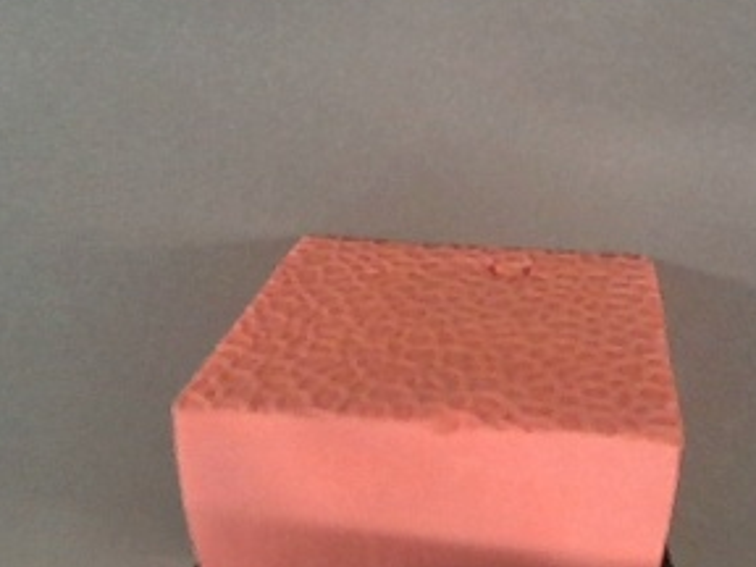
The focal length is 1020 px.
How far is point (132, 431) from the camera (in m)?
0.190
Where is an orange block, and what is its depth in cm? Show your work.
Position in the image: (429, 437)
Edge pixels: (189, 518), (663, 544)
Apparent size = √((663 - 189)² + (544 - 518)²) = 475 px
True size ≈ 5.9 cm
Depth = focal length × true size / apparent size = 1020 × 5.9 / 475 = 12.7 cm
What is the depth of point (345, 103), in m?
0.166
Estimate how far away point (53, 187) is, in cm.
17.5
